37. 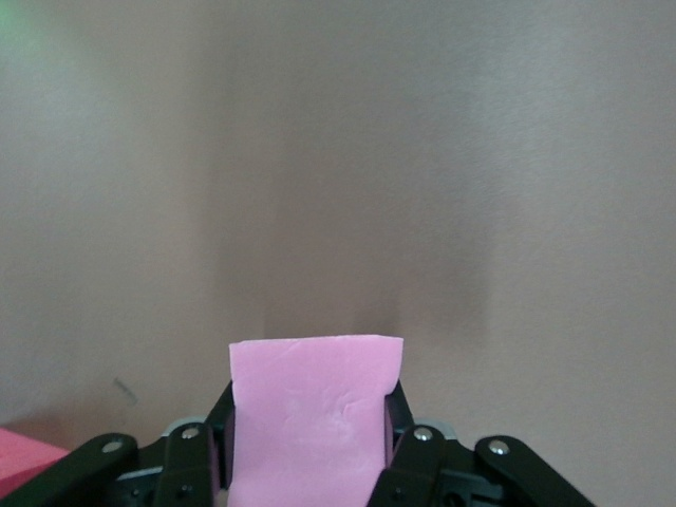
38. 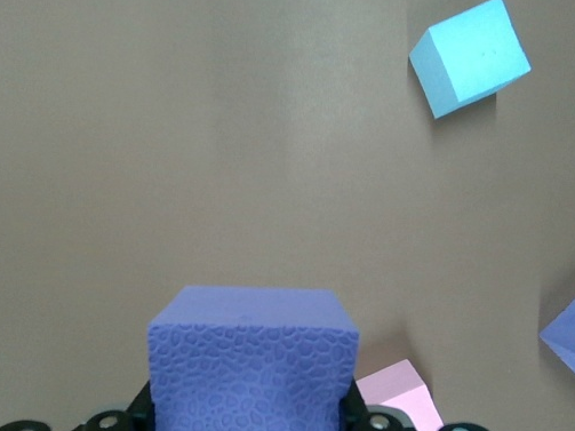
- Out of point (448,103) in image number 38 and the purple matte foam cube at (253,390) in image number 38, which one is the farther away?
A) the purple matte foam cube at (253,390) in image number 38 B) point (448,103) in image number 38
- B
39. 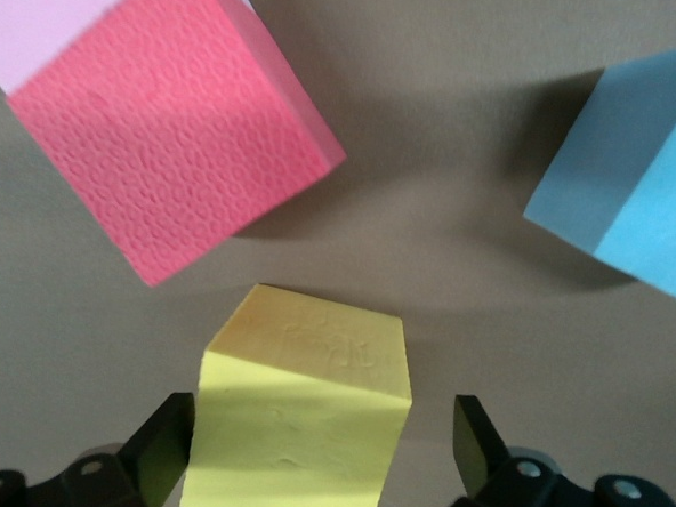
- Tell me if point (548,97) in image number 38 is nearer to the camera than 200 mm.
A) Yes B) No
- B
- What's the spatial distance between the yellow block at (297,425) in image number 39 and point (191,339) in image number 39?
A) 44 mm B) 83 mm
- B
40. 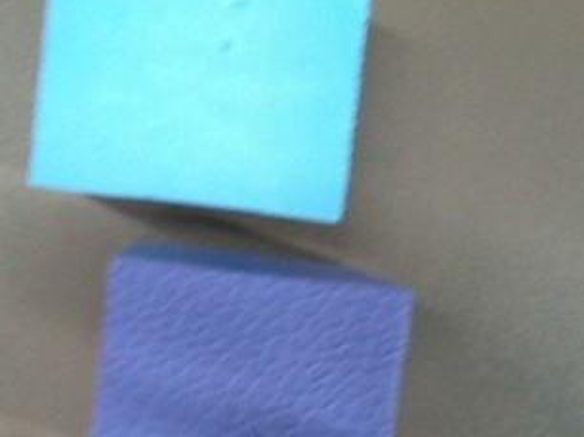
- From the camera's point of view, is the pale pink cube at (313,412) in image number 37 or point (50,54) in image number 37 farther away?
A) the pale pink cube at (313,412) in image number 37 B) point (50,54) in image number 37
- B
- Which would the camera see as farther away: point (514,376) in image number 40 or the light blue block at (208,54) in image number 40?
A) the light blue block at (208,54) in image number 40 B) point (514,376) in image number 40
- B
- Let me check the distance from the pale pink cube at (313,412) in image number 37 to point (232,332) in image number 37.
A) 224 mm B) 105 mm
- B
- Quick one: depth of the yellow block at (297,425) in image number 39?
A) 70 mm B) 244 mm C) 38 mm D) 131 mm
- D
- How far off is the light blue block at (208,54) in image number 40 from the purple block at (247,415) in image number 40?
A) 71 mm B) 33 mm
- A
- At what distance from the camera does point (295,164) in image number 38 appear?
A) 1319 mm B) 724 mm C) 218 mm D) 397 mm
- D
